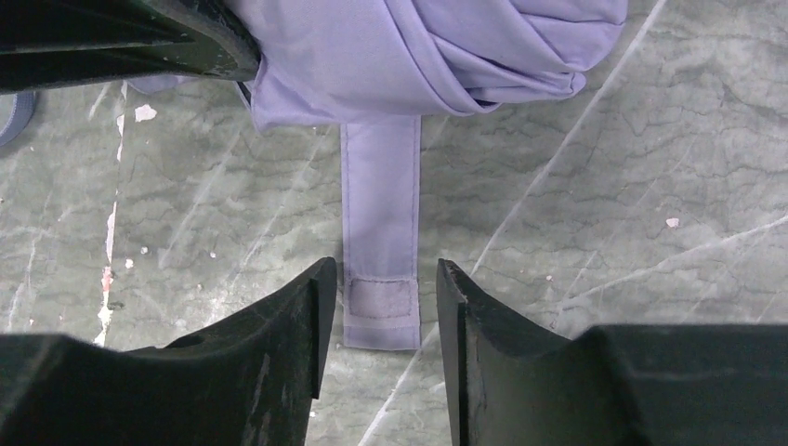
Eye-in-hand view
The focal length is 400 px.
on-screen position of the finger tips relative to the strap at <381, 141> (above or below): Below.
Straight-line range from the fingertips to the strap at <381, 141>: 0.05 m.
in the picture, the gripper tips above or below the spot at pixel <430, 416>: Above.
